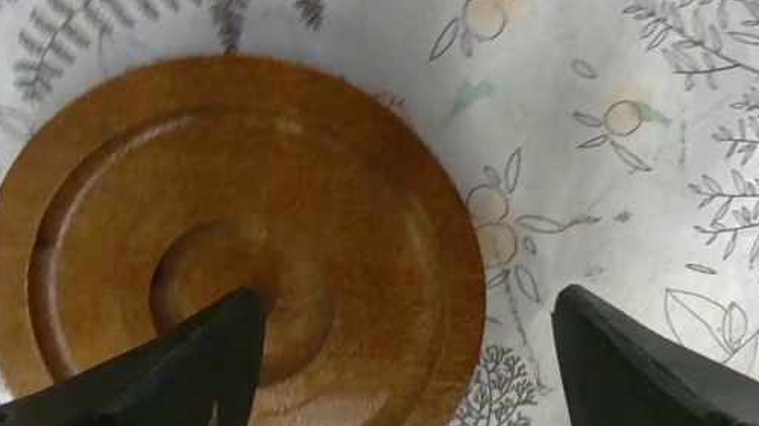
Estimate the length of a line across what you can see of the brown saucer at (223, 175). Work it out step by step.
Real size ≈ 10.7 cm
Edge pixels: (28, 145), (455, 404)
Apparent size = √((455 − 28)² + (404 − 145)²) = 499 px
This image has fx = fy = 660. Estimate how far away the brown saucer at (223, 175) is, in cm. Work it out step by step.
Depth = focal length × real size ÷ apparent size = 660 × 10.7 ÷ 499 = 14.2 cm
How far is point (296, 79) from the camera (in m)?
0.133
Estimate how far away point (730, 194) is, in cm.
15.5
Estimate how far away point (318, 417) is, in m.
0.155
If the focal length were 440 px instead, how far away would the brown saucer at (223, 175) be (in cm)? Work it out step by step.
Depth = focal length × real size ÷ apparent size = 440 × 10.7 ÷ 499 = 9.4 cm
